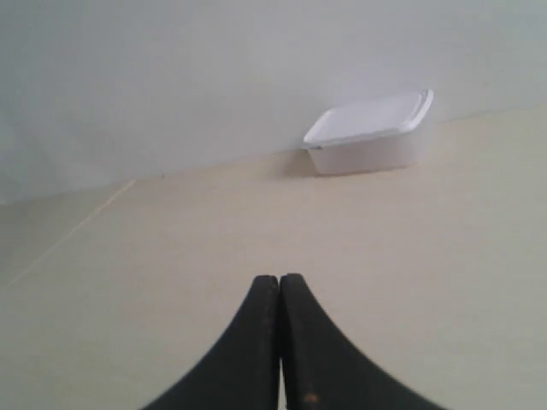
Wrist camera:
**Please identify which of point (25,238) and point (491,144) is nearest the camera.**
point (491,144)

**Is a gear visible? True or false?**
false

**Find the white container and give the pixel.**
(370,131)

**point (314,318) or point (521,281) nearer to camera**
point (314,318)

